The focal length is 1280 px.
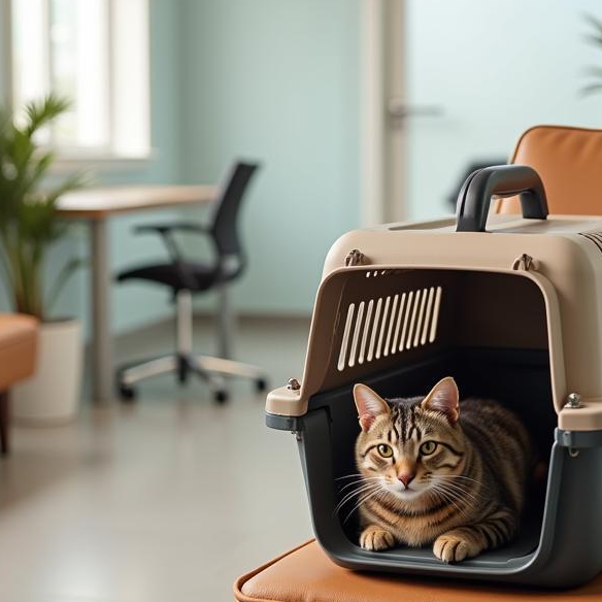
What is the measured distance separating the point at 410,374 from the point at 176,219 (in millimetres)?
5767

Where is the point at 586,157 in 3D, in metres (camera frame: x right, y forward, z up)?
(0.41, 1.86, 0.21)

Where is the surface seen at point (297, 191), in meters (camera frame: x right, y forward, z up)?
(-0.02, 7.23, 0.62)

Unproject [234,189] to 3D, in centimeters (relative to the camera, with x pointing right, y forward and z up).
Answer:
(-27, 519, 45)

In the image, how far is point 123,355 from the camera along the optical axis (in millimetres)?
6136

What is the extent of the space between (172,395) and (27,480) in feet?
4.68

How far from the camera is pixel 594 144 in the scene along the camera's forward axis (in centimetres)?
187

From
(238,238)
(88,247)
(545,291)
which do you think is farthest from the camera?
(88,247)

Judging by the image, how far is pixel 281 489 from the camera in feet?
12.2

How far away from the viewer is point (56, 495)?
361 cm

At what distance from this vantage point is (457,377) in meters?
1.78

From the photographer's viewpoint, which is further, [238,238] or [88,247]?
[88,247]

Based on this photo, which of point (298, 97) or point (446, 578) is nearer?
point (446, 578)

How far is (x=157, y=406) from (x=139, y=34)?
2708mm

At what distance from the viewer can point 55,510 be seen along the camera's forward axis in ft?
11.3

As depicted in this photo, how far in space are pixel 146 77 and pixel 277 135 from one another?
0.83m

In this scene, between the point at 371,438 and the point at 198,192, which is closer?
the point at 371,438

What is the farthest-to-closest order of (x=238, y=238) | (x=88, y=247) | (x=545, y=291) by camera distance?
1. (x=88, y=247)
2. (x=238, y=238)
3. (x=545, y=291)

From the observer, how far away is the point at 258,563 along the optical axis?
9.78 ft

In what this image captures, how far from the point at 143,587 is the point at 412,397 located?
1.43 meters

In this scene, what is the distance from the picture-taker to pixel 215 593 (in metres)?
2.81

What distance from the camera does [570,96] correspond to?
6722 millimetres

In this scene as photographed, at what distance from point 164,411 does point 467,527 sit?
11.4ft
